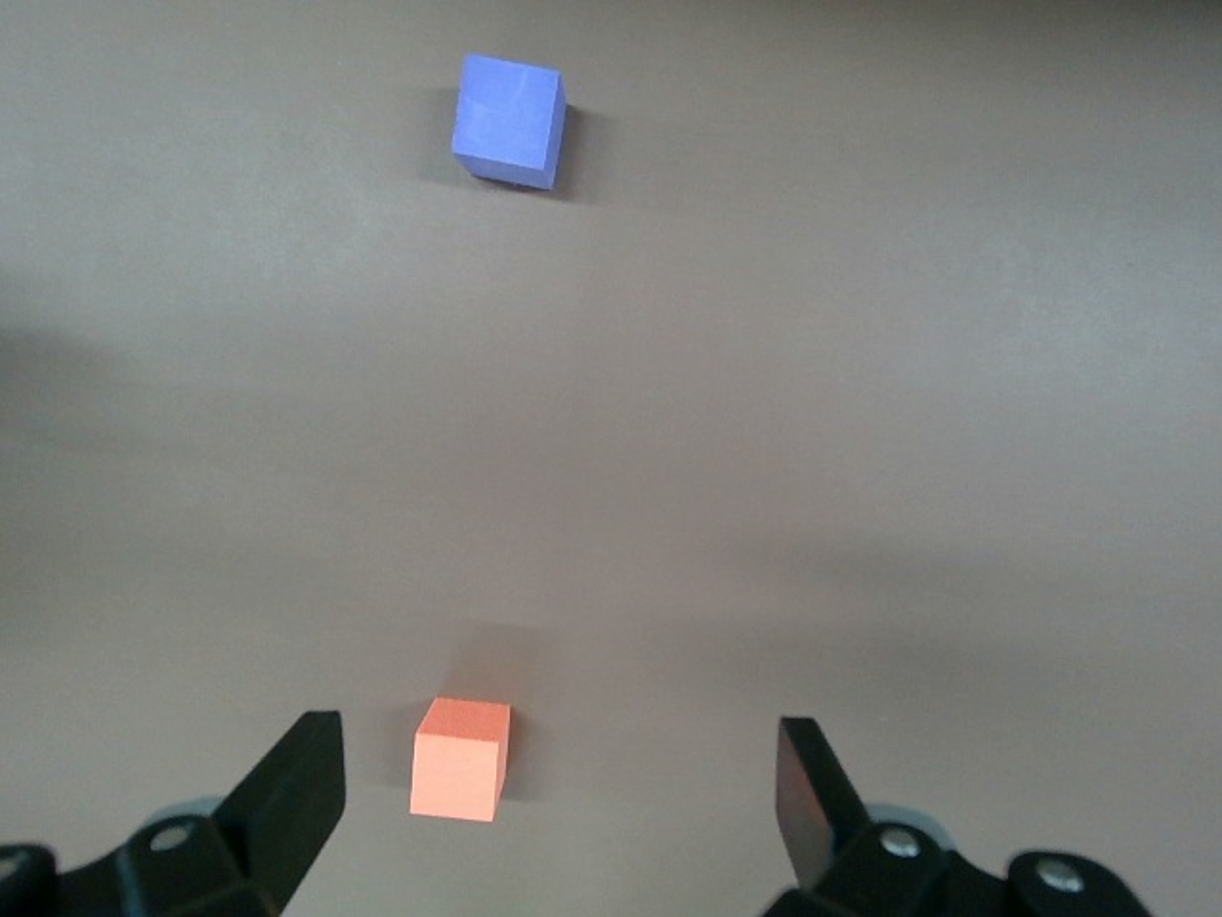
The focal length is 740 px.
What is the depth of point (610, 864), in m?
0.601
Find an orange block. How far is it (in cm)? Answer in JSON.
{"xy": [461, 755], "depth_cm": 52.6}
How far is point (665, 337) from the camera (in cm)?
53.4
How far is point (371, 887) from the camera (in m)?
0.606
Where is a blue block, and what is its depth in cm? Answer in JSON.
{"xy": [510, 104], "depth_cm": 45.7}
